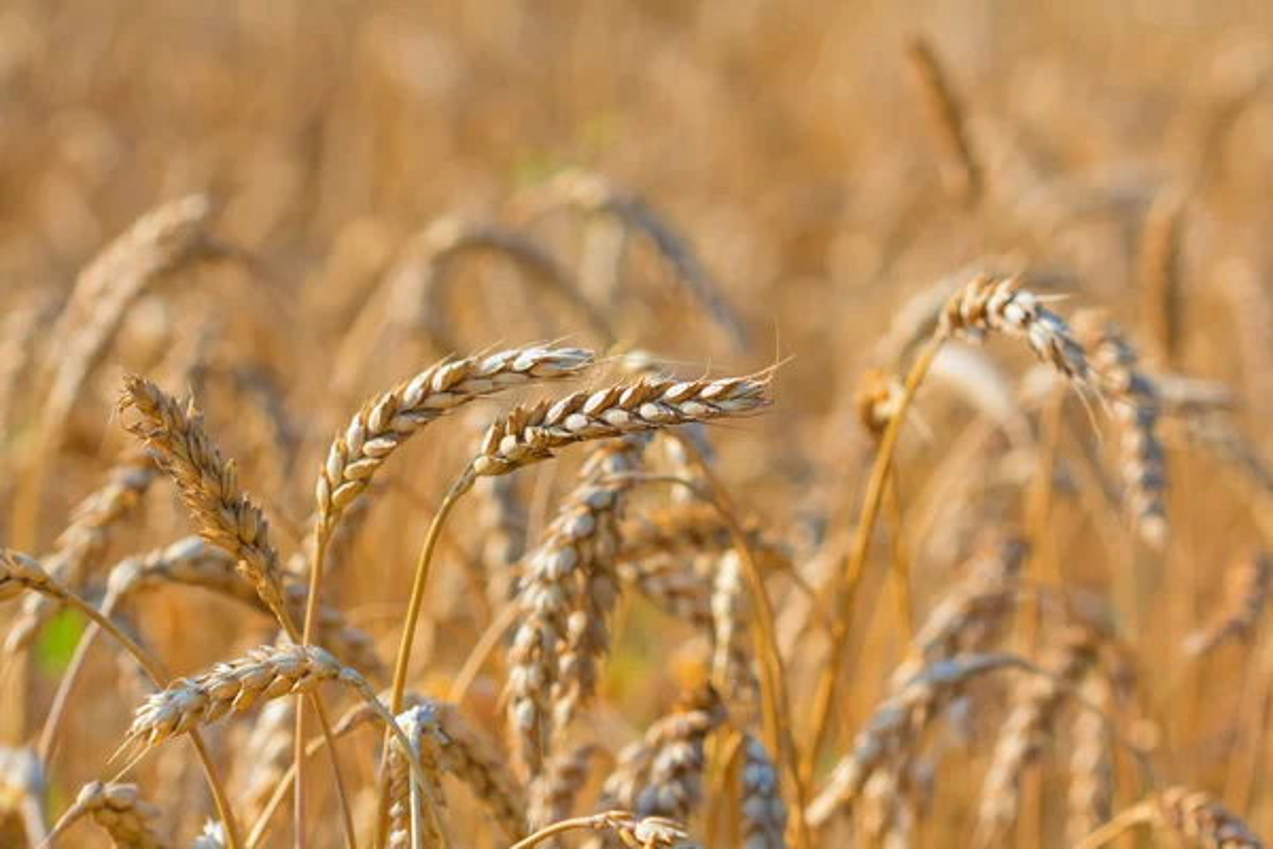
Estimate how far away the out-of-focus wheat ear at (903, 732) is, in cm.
123.6
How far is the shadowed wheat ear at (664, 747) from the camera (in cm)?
117.7
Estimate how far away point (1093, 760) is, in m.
1.399
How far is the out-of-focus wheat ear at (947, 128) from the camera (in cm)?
179.8
